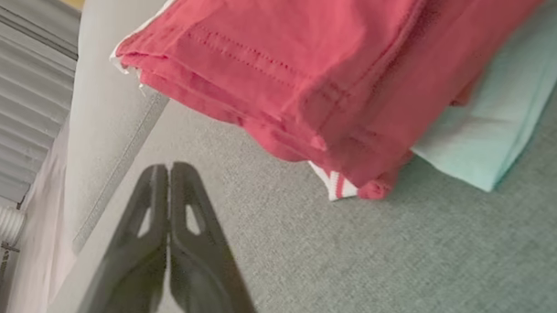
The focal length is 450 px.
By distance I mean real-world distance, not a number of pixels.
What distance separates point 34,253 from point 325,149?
2851 mm

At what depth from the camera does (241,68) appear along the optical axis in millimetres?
166

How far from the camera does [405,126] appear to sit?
0.160 metres

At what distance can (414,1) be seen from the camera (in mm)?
140

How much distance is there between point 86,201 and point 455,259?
2.084 feet

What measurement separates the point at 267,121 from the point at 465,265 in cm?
7.6

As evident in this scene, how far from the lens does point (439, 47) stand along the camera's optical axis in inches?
5.78

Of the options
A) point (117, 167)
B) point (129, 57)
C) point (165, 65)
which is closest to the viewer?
point (165, 65)

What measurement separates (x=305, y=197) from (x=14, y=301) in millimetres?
2861

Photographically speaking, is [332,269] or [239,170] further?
[239,170]

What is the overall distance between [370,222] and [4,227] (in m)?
3.679

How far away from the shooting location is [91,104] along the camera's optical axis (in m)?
0.807

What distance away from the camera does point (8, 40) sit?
3286 mm

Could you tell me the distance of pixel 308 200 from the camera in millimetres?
210

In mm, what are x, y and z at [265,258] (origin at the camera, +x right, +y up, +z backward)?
(-6, -48, -217)

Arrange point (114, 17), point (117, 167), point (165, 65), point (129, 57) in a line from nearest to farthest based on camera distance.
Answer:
point (165, 65) → point (129, 57) → point (117, 167) → point (114, 17)

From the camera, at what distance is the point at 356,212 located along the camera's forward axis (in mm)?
190

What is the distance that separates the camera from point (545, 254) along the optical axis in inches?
5.66

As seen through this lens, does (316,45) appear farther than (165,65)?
No

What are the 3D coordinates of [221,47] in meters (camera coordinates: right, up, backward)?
(-0.021, 0.042, -0.171)

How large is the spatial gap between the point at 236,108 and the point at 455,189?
0.077 metres

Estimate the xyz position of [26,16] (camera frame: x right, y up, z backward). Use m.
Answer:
(-2.012, 1.139, -3.270)

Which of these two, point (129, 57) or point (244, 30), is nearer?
point (244, 30)
